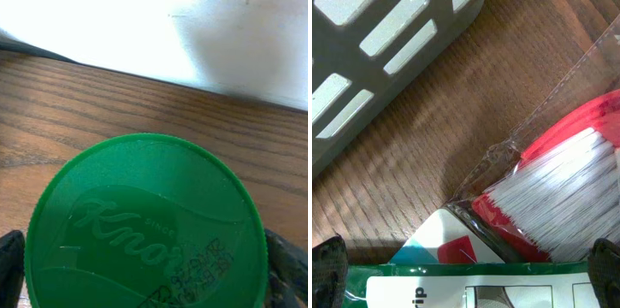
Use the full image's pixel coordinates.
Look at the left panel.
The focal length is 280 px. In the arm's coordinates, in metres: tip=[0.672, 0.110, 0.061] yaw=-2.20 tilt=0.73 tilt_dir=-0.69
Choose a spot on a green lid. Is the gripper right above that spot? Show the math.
Green lid: at (146, 213)
Going straight down, the gripper lands at: (134, 254)
Error right in the image: about 0.003 m
Error up in the image: about 0.012 m
Image right, in the arm's axes = (cos(yaw), sin(yaw)) = (cos(-2.20), sin(-2.20)) = (-0.589, -0.808)
Image up, in the arm's axes = (-sin(yaw), cos(yaw)) = (0.808, -0.589)
Move = error right * image right + error up * image up = 0.003 * (-0.589, -0.808) + 0.012 * (0.808, -0.589) = (0.008, -0.009) m
Target = tip + move = (0.672, 0.110) + (0.008, -0.009) = (0.680, 0.101) m
Length of the move = sqrt(0.008^2 + (-0.009)^2) = 0.012 m
Lined up (within 0.02 m)? 0.012 < 0.02, so yes
